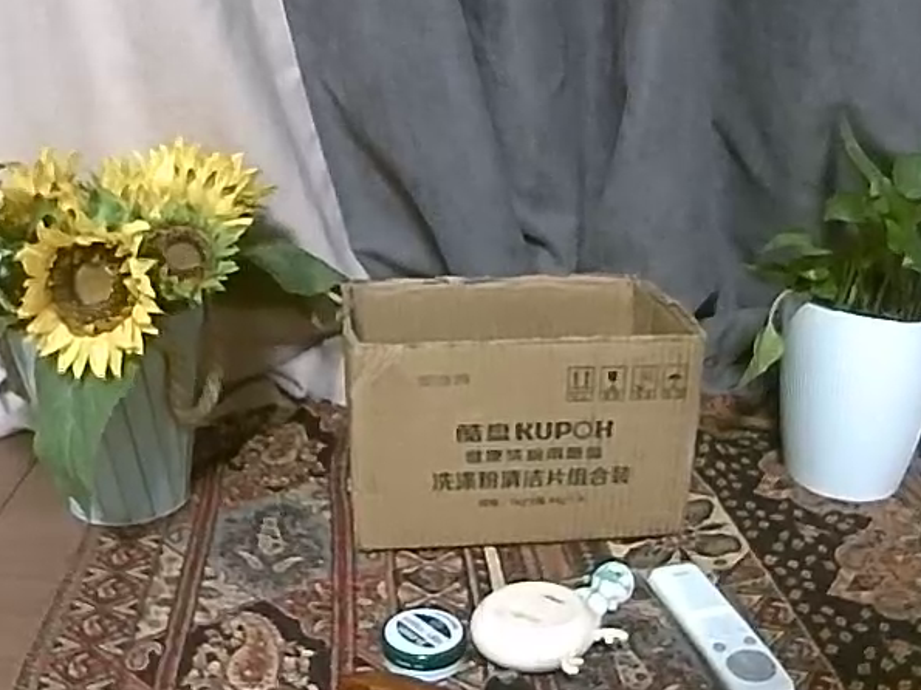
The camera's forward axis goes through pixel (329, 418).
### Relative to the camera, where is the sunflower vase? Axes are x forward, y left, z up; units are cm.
(55.8, 12.6, 3.4)

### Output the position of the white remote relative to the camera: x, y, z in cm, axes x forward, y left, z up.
(51.3, -22.9, -11.6)

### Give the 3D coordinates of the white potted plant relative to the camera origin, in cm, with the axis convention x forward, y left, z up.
(60.6, -39.0, 4.1)

